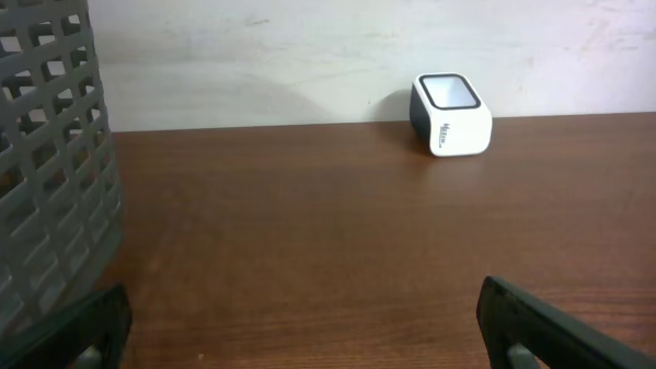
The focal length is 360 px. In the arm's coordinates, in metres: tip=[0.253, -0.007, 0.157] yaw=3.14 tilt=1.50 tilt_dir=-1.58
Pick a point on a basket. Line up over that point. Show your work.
Basket: pixel (36, 172)
Spot straight below the gripper: below the picture
Error right in the picture ≈ -0.169 m
Error up in the picture ≈ 0.126 m
Picture right, in the arm's axes = (cos(yaw), sin(yaw)) = (cos(3.14), sin(3.14)) = (-1.000, 0.002)
Picture up, in the arm's axes = (-sin(yaw), cos(yaw)) = (-0.002, -1.000)
Move = error right * picture right + error up * picture up = -0.169 * (-1.000, 0.002) + 0.126 * (-0.002, -1.000) = (0.169, -0.126) m
New position = tip + move = (0.253, -0.007) + (0.169, -0.126) = (0.422, -0.133) m
Distance to move = sqrt(0.169^2 + (-0.126)^2) = 0.211 m
Lined up before the move (within 0.02 m)? 0.211 >= 0.02, so no
